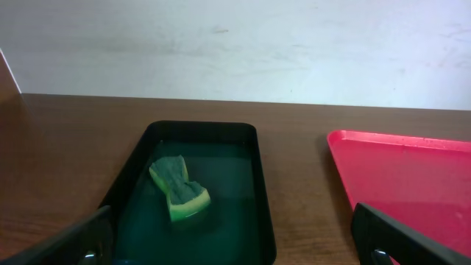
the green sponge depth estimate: 0.286 meters
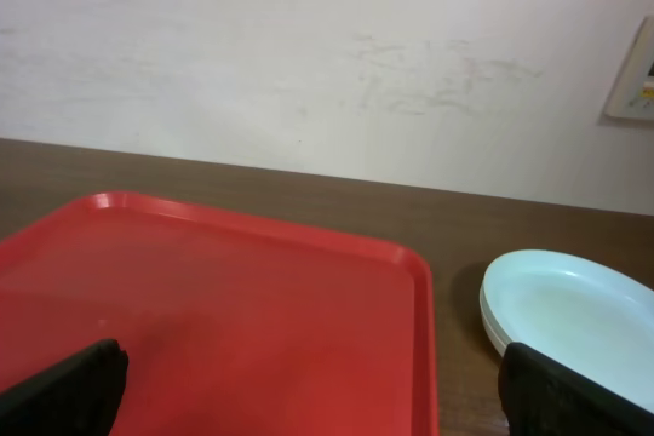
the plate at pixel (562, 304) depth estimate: 0.372 meters
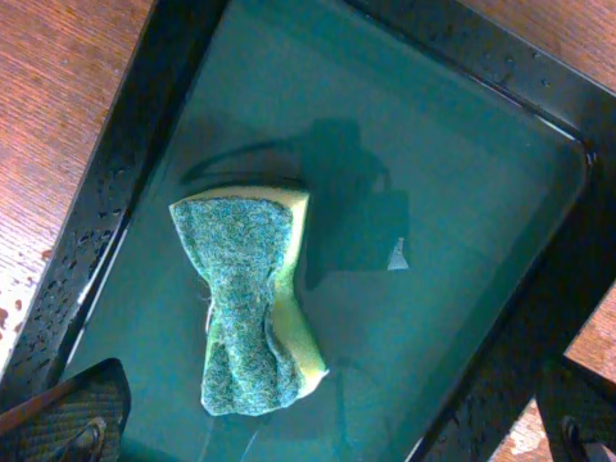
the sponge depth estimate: 0.156 meters
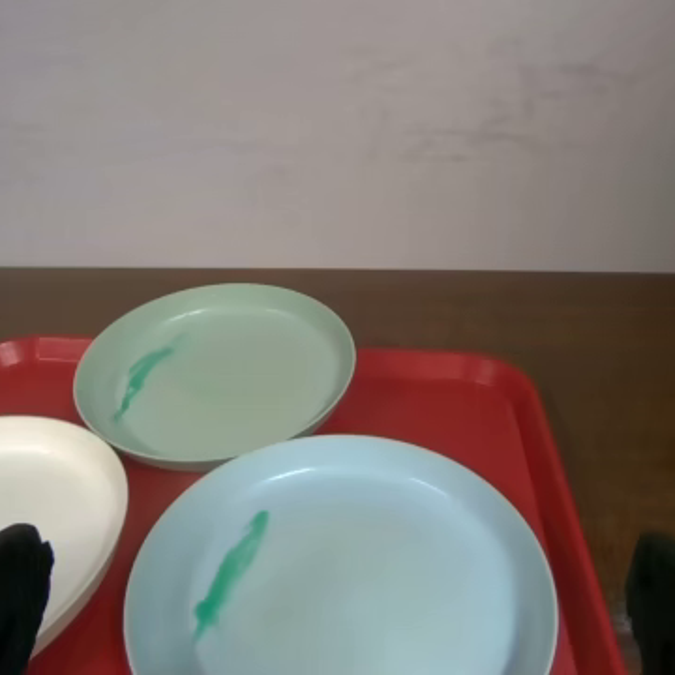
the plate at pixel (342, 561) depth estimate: 0.296 meters
